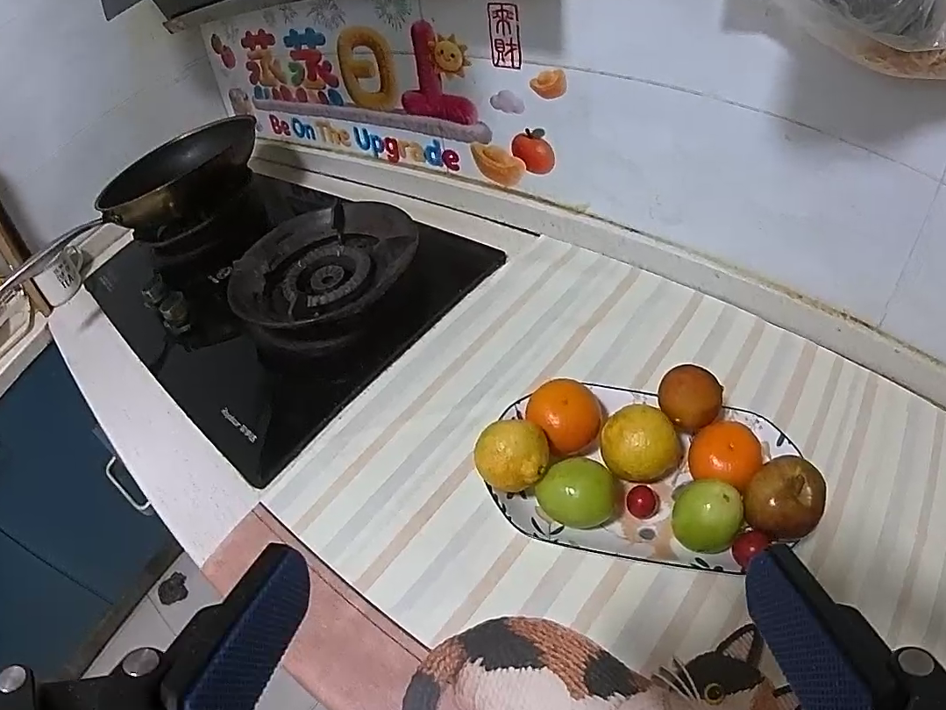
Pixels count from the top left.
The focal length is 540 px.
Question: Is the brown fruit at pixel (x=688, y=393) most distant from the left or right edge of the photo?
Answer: left

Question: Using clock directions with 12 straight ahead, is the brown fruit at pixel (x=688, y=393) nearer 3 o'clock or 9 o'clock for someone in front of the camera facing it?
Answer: 9 o'clock

